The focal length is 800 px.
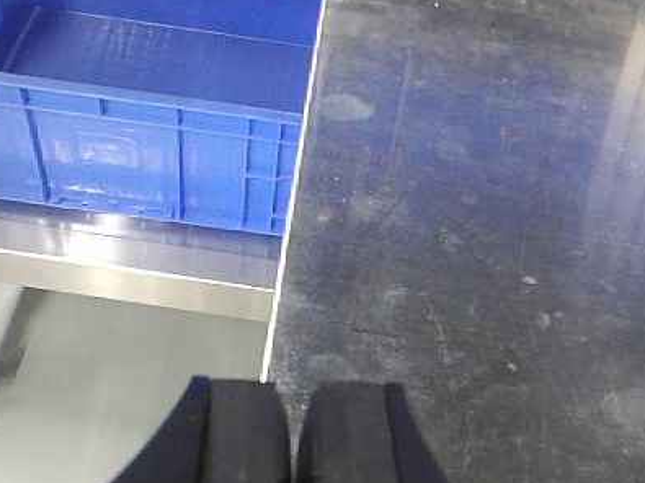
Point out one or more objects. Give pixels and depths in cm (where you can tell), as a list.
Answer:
- steel cart shelf [64, 255]: 75.7 cm
- open blue crate [95, 85]

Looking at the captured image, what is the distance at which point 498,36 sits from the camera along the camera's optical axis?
401mm

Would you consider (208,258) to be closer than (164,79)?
Yes

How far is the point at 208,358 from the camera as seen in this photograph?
3.864 feet

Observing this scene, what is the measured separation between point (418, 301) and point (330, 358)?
1.64 inches

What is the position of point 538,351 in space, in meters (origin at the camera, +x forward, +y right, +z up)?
(0.285, 0.074, -0.038)

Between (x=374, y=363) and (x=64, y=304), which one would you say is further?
(x=64, y=304)

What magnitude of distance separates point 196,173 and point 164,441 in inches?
26.21

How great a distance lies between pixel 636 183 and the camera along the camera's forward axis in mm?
345

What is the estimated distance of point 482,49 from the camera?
39.3 cm

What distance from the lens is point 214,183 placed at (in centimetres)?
76.0

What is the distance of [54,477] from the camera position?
103.6 centimetres

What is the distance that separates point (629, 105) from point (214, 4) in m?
0.691

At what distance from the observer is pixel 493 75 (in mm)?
382

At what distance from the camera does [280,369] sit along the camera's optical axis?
27.0 centimetres

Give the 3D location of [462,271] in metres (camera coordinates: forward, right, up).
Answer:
(0.305, 0.052, -0.011)

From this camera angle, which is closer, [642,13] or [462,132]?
[462,132]

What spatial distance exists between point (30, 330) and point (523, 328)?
3.338ft
